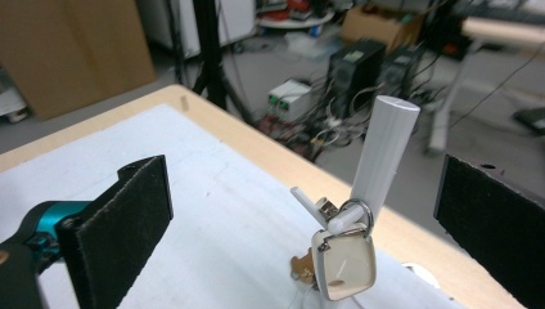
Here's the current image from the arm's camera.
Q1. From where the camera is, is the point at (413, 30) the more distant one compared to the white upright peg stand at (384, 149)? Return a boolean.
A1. true

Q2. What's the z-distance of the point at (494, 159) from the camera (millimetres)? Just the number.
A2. 1435

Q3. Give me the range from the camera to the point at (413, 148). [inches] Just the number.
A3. 58.8

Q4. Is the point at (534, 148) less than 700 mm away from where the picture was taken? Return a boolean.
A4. false

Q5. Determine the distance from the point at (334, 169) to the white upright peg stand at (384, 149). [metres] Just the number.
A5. 1.296

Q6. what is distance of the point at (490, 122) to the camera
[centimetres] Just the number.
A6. 166.9

